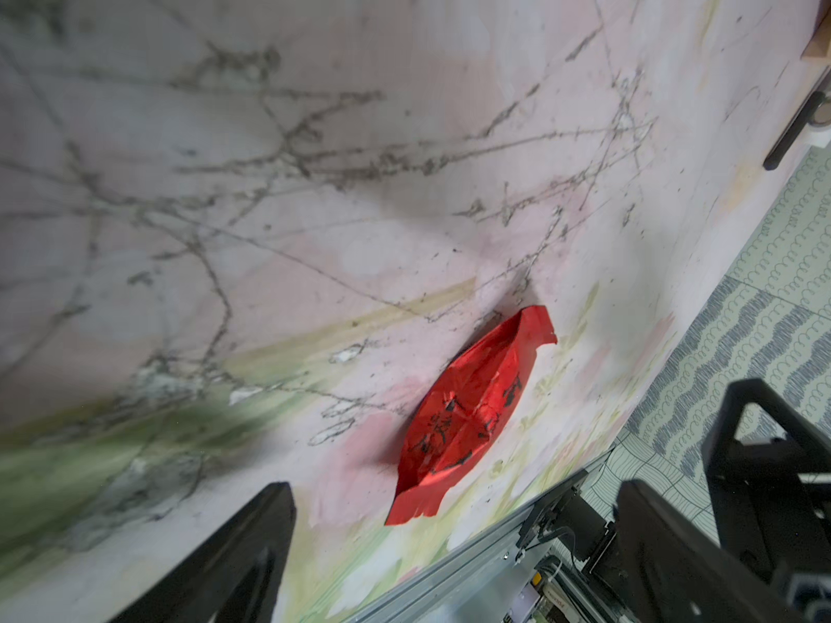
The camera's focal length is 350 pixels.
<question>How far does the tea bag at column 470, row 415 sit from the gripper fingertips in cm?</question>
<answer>4.5 centimetres.</answer>
